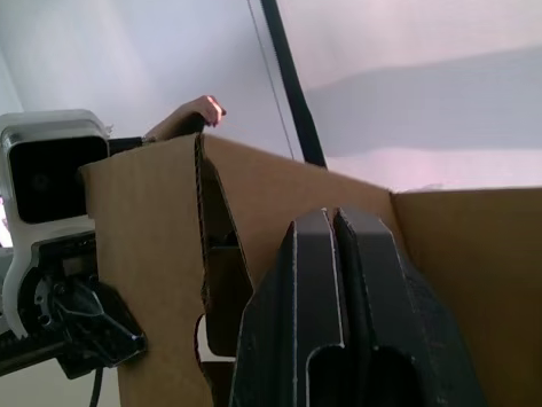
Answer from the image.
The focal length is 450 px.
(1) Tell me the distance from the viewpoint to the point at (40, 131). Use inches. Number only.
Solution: 7.9
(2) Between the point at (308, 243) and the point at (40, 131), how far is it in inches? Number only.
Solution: 6.6
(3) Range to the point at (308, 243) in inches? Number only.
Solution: 3.0
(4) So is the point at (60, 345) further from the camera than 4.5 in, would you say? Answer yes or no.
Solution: yes
